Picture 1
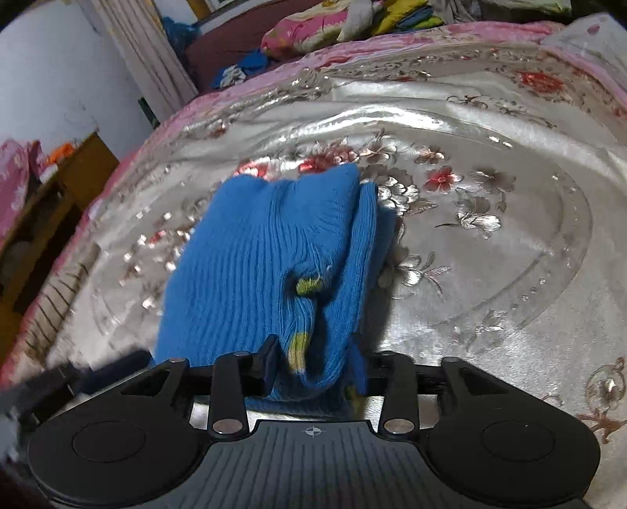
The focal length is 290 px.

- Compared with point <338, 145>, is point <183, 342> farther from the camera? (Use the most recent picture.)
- No.
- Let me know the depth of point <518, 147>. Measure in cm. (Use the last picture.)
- Around 25.6 cm.
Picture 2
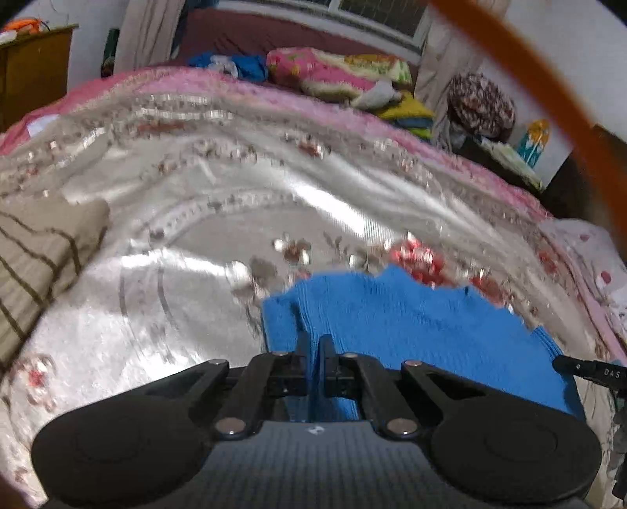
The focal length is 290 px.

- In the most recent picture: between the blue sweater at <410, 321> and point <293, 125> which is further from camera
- Point <293, 125> is more distant.
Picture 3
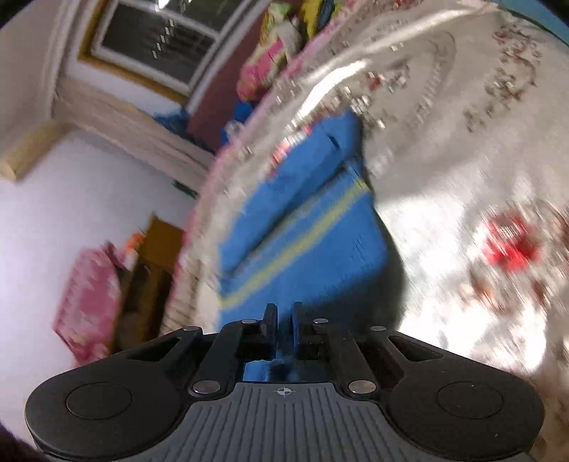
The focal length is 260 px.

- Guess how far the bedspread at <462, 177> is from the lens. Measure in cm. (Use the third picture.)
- 17.9 cm from the camera.
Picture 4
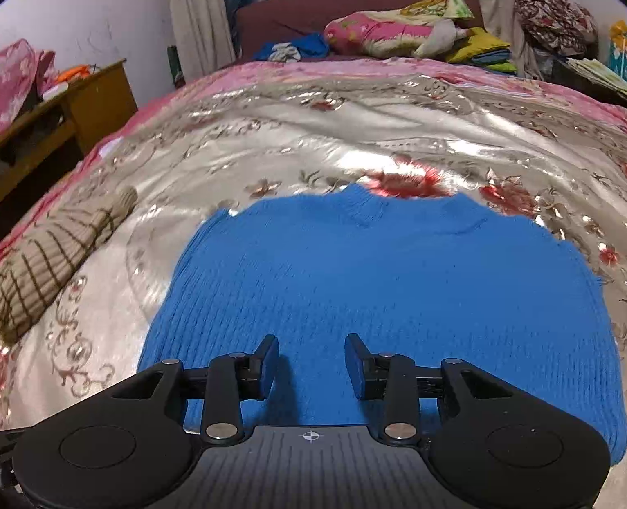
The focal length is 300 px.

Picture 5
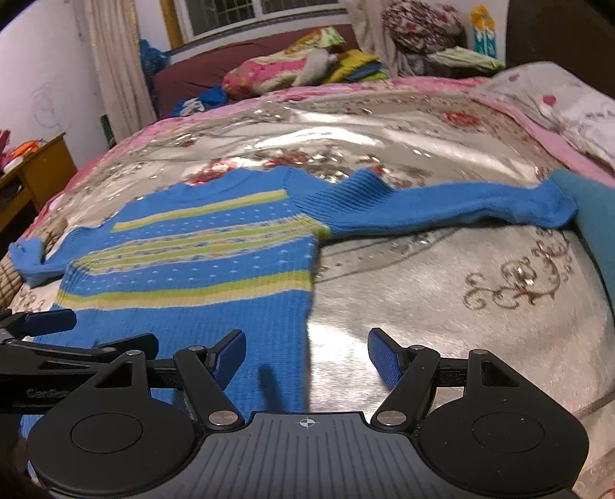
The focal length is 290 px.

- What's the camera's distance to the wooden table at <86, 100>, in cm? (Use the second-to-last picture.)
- Its depth is about 87.9 cm.
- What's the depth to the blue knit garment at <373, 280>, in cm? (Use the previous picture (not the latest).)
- Roughly 20.3 cm.
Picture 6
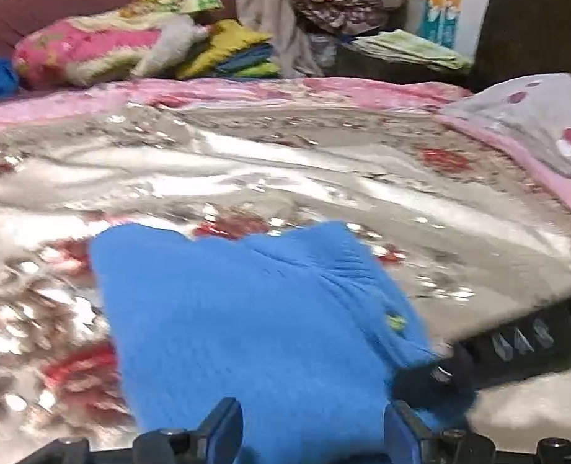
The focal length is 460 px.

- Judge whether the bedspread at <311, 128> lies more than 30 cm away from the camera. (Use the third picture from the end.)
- Yes.
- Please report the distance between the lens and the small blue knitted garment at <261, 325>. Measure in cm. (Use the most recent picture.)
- I'd estimate 22.4 cm.
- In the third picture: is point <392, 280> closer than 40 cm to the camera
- Yes.
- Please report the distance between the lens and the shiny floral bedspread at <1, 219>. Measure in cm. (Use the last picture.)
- Somewhere near 42.6 cm.
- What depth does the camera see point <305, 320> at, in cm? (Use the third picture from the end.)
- It's 18.9 cm away.
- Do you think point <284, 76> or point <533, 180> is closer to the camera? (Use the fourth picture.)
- It looks like point <533, 180> is nearer.
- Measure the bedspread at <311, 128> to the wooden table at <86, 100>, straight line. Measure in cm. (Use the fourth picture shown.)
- approx 111.9 cm
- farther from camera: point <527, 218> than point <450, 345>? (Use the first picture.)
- Yes.
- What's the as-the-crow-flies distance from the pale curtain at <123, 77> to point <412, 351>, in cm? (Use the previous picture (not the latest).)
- I get 253.2 cm.
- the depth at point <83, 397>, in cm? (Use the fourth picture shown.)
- I'd say 17.3 cm.
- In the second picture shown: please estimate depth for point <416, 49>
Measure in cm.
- I'd estimate 149.8 cm.
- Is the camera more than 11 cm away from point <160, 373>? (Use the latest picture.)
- Yes.
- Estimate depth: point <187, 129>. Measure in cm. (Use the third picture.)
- Around 223.5 cm.
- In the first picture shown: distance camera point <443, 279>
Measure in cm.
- It's 20.3 cm away.
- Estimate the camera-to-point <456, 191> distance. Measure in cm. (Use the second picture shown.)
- The depth is 62.7 cm.
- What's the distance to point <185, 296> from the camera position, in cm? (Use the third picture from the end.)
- Roughly 21.6 cm.
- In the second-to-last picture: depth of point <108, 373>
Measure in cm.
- It's about 6.6 cm away.
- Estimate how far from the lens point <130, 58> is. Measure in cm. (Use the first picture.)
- It's roughly 144.1 cm from the lens.
